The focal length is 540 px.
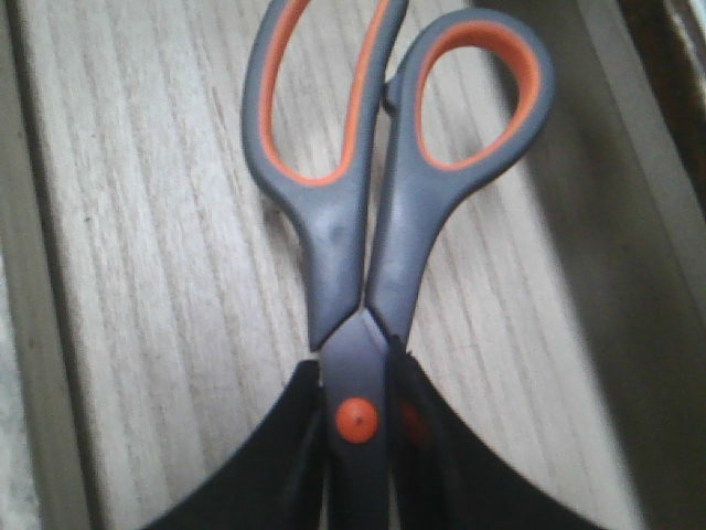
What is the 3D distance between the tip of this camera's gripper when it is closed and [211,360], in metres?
0.059

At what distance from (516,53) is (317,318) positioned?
3.39 inches

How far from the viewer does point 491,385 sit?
0.583 ft

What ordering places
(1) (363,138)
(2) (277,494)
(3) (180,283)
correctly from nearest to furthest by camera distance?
(2) (277,494)
(1) (363,138)
(3) (180,283)

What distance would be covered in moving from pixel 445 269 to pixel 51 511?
0.127 m

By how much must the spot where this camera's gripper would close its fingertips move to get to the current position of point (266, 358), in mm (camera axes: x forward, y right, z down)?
(45, -28, 0)

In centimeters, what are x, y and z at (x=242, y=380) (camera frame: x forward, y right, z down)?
(15.8, -3.1, 3.7)

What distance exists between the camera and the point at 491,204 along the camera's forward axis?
0.195 m

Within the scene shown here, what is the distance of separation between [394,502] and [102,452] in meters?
0.078

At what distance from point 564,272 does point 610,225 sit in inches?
1.12

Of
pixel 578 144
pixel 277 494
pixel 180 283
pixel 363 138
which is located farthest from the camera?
pixel 578 144

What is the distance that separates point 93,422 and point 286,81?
11.9 centimetres

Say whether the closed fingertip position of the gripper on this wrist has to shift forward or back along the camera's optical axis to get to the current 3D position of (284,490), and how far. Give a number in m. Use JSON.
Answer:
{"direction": "back", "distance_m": 0.047}

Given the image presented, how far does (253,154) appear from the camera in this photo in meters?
0.127

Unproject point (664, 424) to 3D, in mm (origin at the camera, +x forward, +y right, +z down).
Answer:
(189, 109, 60)

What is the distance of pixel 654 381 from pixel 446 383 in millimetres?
79

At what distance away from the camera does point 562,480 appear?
17.6 cm

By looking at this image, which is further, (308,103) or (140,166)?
(308,103)

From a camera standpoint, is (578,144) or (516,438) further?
(578,144)

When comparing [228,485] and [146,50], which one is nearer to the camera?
[228,485]

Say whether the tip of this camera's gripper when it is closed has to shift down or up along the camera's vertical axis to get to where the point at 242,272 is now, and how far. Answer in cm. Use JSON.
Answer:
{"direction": "up", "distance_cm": 2.6}

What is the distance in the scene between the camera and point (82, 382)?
0.145 meters

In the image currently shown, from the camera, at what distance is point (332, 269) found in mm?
119

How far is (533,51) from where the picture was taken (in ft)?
0.457

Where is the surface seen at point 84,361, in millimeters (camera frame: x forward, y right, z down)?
(147, -71, 29)

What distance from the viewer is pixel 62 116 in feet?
0.528

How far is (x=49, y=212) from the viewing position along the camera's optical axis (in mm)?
153
